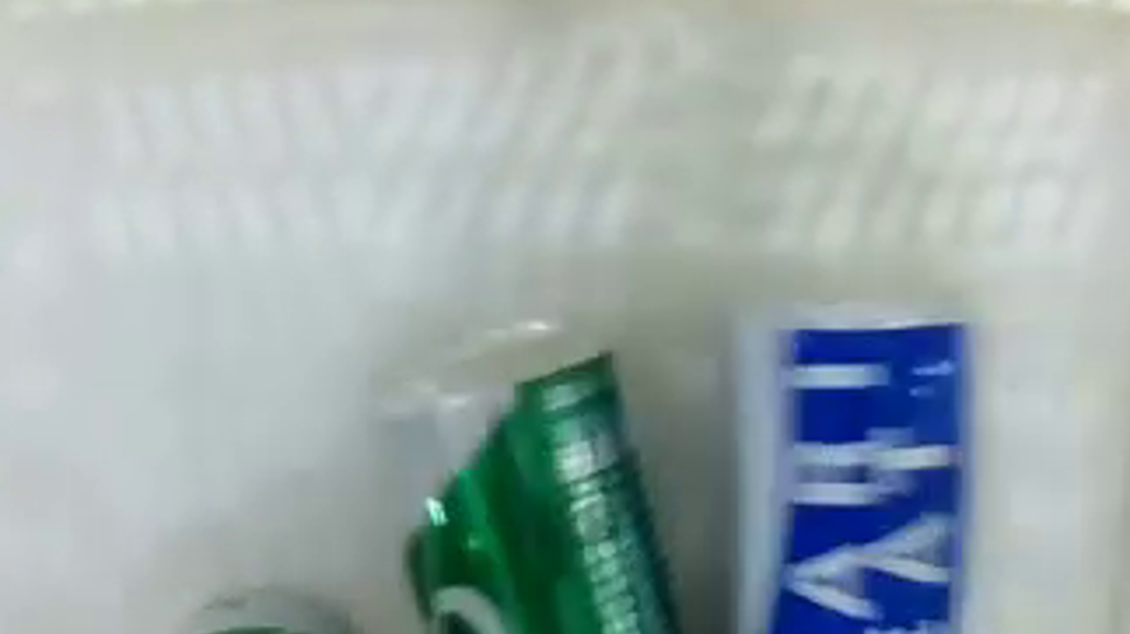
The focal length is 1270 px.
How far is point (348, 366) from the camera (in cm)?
26.9
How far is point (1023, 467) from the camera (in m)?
0.276
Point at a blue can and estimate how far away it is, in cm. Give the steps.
Location: (858, 618)
Opposite edges: (743, 616), (960, 619)
Apparent span = √((960 - 743)² + (619 - 616)²) = 217 px
Real span ≈ 4.0 cm
Depth = focal length · real span / apparent span = 1270 · 4.0 / 217 = 23.4 cm
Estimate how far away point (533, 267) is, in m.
0.265
